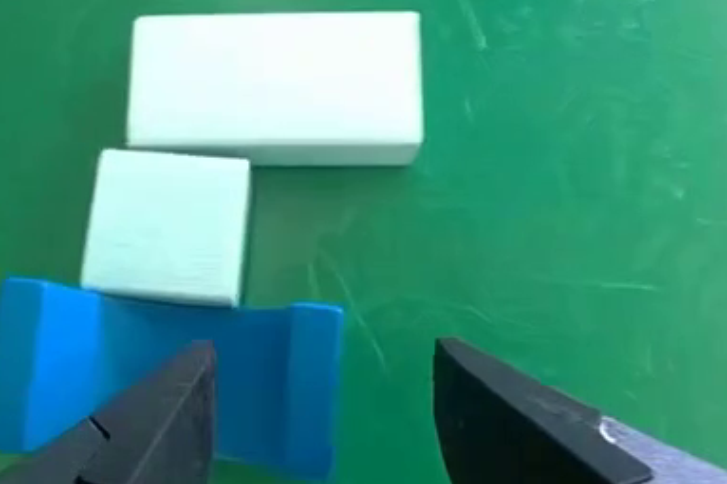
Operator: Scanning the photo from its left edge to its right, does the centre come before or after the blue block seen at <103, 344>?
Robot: after
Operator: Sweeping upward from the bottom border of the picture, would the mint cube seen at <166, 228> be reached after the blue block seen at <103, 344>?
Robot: yes
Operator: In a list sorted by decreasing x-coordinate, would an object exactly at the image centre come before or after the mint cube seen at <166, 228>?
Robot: before
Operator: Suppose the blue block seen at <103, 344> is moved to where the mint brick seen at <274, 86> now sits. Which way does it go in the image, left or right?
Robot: right
